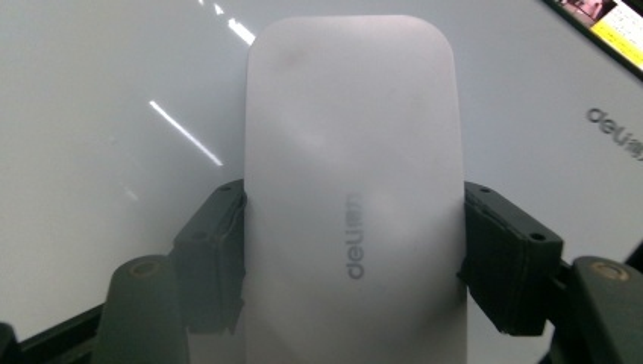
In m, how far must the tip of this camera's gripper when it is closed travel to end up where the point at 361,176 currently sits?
0.03

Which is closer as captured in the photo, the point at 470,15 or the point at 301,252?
the point at 301,252

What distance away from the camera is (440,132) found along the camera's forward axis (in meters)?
0.09

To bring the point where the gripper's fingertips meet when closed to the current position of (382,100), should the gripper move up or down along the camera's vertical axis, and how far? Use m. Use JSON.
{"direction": "up", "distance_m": 0.029}

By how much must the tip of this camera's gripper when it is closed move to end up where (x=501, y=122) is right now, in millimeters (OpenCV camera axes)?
(60, -29, 12)

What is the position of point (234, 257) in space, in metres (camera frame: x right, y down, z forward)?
(-0.021, 0.018, 0.079)

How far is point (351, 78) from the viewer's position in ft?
0.30

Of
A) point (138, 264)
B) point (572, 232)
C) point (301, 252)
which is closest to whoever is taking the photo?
point (138, 264)

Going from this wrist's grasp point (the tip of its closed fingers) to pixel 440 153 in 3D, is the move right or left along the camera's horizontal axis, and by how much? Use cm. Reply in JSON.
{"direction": "right", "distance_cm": 2.4}

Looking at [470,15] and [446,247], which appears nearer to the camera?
[446,247]

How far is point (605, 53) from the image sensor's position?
121 millimetres

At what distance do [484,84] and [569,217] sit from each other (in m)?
0.06

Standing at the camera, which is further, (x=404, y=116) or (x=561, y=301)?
(x=404, y=116)

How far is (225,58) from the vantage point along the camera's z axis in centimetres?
12.1

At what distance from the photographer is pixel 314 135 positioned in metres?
0.09

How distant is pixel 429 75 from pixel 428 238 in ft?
0.15

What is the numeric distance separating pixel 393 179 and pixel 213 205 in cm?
4.7

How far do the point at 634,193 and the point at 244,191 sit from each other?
137 millimetres

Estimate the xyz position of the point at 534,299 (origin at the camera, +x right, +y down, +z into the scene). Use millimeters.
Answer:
(45, 25, 69)

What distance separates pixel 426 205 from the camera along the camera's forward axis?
0.288 feet

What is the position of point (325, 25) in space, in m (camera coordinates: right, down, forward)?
(0.001, -0.046, 0.096)

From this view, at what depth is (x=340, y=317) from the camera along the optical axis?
0.09 m

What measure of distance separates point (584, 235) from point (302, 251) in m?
0.11

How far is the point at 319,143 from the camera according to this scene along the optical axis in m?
0.09

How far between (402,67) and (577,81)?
0.08 m

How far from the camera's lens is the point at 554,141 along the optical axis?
12.2cm

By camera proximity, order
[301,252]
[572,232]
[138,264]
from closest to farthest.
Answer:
1. [138,264]
2. [301,252]
3. [572,232]
